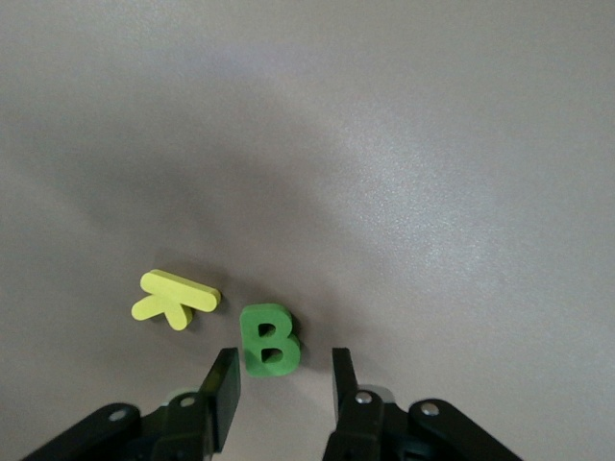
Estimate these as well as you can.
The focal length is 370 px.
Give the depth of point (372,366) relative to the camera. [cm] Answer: Looks like 16.9 centimeters.
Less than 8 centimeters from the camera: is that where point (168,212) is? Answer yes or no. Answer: no
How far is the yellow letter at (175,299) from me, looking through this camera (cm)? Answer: It's about 15.7 centimeters away.
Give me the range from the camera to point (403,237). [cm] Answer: That's 16.1 centimeters.
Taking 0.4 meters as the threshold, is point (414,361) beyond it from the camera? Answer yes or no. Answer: no
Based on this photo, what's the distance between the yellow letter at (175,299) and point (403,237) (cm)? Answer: About 10.1 centimeters.
